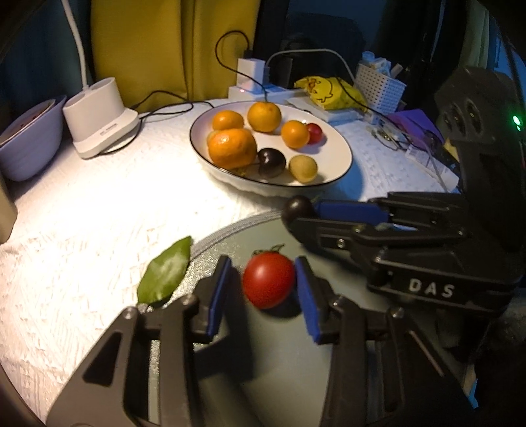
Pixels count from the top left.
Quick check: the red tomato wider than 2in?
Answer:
no
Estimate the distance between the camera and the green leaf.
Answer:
4.6in
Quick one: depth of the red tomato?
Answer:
4.0in
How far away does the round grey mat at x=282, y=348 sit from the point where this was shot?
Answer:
3.9in
